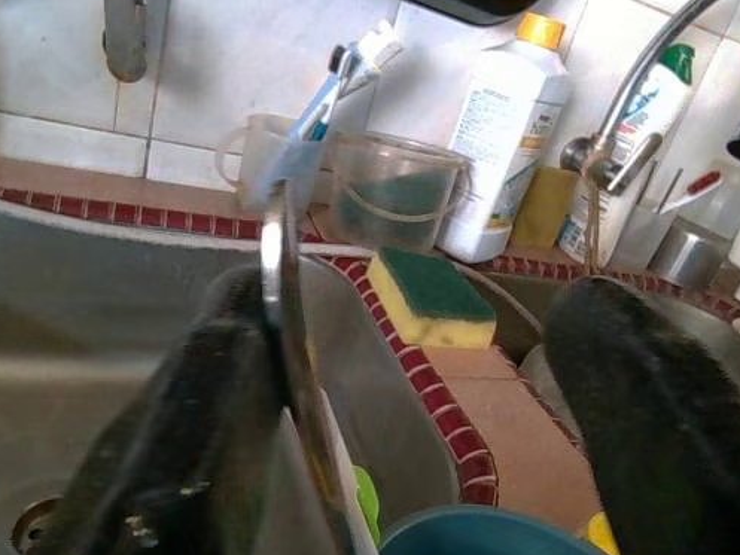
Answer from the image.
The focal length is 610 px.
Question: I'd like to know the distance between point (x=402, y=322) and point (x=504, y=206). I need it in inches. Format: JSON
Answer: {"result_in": 7.7}

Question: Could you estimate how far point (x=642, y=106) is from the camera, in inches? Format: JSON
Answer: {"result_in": 24.0}

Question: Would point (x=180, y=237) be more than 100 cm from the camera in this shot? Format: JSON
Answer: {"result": false}

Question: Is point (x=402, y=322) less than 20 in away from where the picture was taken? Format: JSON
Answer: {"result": true}

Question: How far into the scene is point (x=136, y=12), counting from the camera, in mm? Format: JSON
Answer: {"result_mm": 405}

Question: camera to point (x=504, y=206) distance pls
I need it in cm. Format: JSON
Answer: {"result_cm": 54.8}

